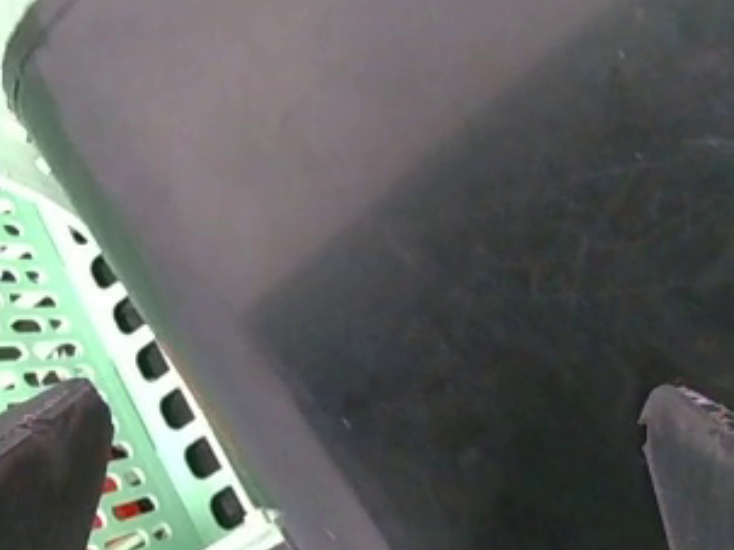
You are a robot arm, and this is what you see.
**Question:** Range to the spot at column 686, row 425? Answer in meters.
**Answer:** About 0.13 m.

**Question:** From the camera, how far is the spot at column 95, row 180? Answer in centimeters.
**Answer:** About 20 cm.

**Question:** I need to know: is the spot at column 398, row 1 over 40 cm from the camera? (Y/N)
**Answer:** N.

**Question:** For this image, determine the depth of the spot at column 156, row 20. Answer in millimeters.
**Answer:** About 194 mm.

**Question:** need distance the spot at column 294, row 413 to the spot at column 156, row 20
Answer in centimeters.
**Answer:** About 8 cm.

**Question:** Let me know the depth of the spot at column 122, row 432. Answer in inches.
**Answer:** About 16 in.

